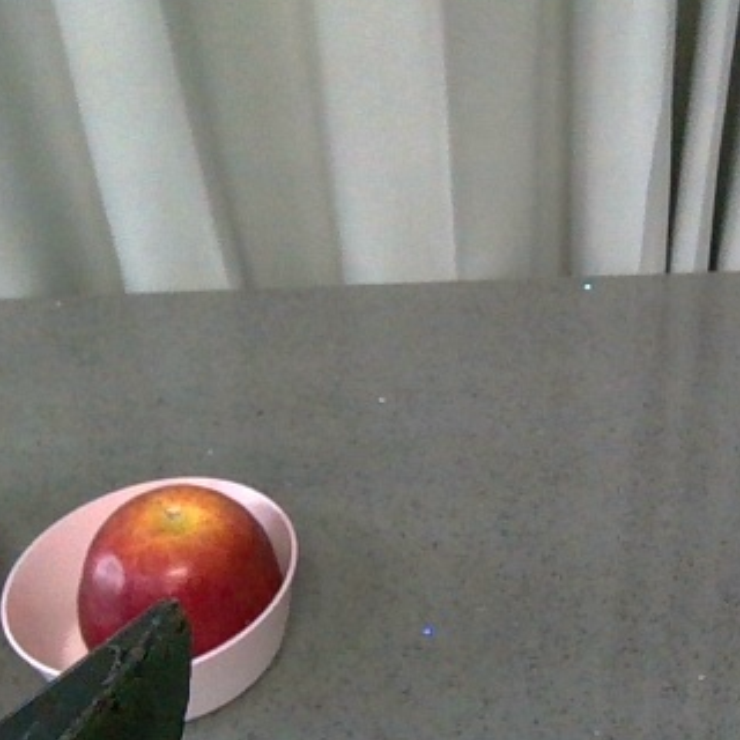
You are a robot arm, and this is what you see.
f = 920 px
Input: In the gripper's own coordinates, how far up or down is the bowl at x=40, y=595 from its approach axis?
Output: Down 188 mm.
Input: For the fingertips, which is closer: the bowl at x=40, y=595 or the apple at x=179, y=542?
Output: The apple.
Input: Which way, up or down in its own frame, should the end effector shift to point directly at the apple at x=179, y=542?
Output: Down.
